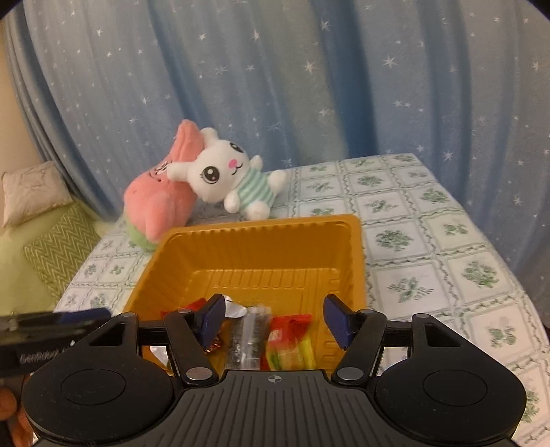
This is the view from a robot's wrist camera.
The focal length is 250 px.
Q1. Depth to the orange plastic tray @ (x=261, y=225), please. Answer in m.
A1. 0.310 m.

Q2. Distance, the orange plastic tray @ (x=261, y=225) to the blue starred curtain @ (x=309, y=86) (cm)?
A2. roughly 34.0 cm

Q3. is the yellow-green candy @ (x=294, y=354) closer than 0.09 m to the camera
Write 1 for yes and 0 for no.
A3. 0

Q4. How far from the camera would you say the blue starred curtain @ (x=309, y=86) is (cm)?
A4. 45.7 cm from the camera.

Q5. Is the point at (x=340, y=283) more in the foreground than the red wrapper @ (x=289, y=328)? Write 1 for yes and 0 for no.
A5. 0

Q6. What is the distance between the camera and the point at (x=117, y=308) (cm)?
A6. The point at (x=117, y=308) sits about 35.7 cm away.

